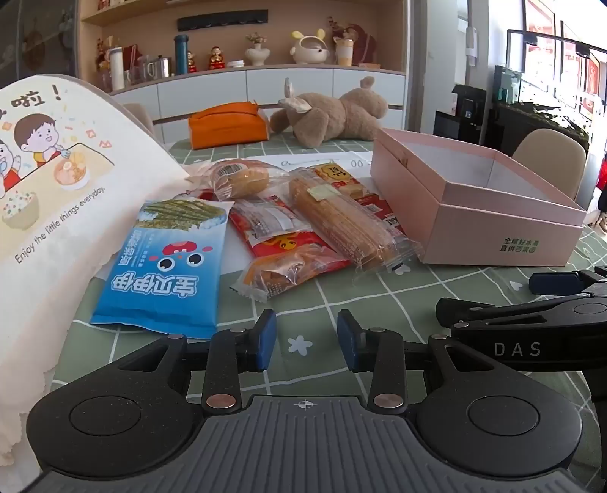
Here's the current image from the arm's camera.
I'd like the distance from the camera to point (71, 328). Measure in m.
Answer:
Its depth is about 0.139 m.
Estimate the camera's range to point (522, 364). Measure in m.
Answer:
Looks like 0.082 m.
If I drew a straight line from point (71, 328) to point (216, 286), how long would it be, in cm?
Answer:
They're about 11.4 cm apart.
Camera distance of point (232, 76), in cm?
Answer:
Estimated at 106.6 cm.
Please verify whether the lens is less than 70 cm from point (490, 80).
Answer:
nope
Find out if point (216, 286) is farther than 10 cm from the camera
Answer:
yep
